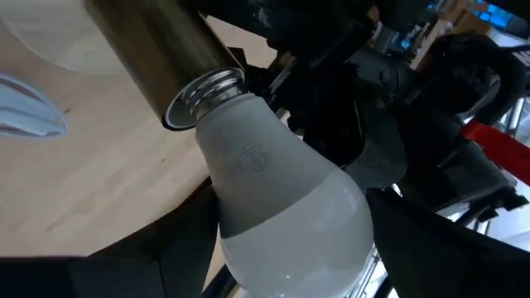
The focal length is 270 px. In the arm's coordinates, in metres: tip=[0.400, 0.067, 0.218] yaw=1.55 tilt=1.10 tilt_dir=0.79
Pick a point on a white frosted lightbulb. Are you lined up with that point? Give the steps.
White frosted lightbulb: pixel (273, 190)
Spot straight below the gripper: (5, 8)
Offset right in the picture ≈ -0.010 m (measured parallel to the ground, though from here the point appears right of the landing spot)
Offset up in the picture ≈ 0.022 m (measured parallel to the ground, though from here the point appears below the landing spot)
Picture right, in the arm's axes = (cos(yaw), sin(yaw)) = (cos(1.55), sin(1.55)) = (0.021, 1.000)
Picture up, in the arm's axes = (-sin(yaw), cos(yaw)) = (-1.000, 0.021)
Move = offset right · picture right + offset up · picture up = -0.010 · (0.021, 1.000) + 0.022 · (-1.000, 0.021) = (-0.022, -0.010) m
Target = tip + move = (0.400, 0.067) + (-0.022, -0.010) = (0.378, 0.057) m
Distance to move = √((-0.022)² + (-0.010)²) = 0.024 m
Lined up (within 0.02 m)? 0.024 ≥ 0.02, so no
